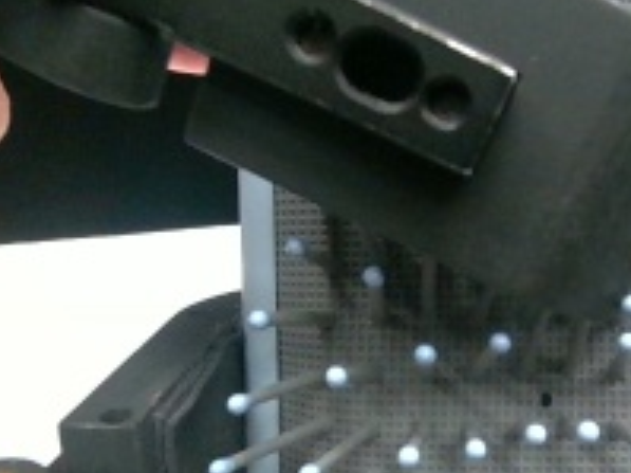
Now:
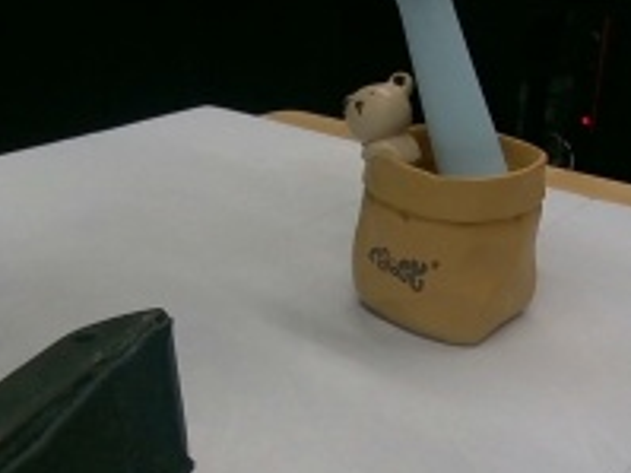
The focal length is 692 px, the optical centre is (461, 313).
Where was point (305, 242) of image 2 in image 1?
hidden
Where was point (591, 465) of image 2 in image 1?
out of view
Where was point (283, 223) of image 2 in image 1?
hidden
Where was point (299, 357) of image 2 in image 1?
out of view
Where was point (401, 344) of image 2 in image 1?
out of view
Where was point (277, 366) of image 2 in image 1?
out of view
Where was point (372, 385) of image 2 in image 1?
out of view
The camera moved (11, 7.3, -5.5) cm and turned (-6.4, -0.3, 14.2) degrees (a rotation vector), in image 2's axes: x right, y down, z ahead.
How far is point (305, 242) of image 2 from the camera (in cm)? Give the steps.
In image 1: hidden, so can't triangulate
Estimated depth ≈ 39.1 cm
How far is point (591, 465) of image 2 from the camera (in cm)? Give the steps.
In image 1: out of view, so can't triangulate
Estimated depth ≈ 23.7 cm
